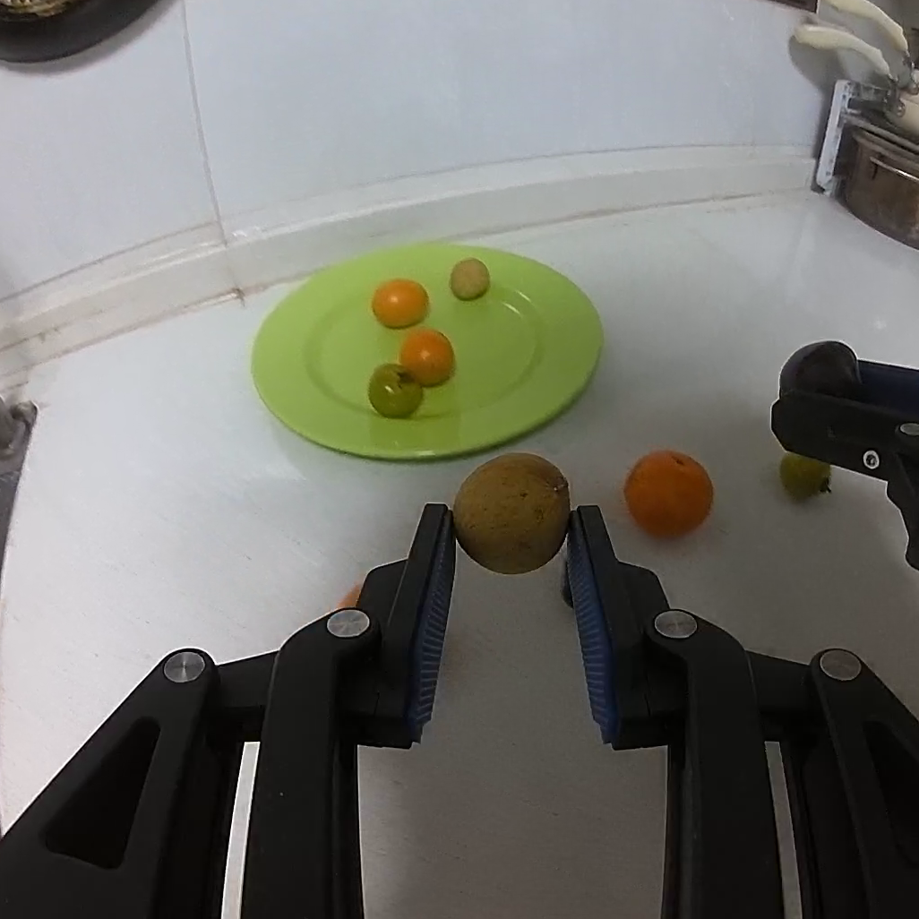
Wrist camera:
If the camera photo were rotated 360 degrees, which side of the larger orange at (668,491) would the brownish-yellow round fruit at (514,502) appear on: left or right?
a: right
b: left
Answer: b: left
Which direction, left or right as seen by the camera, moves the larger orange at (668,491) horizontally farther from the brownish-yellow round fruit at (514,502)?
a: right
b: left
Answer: a: right
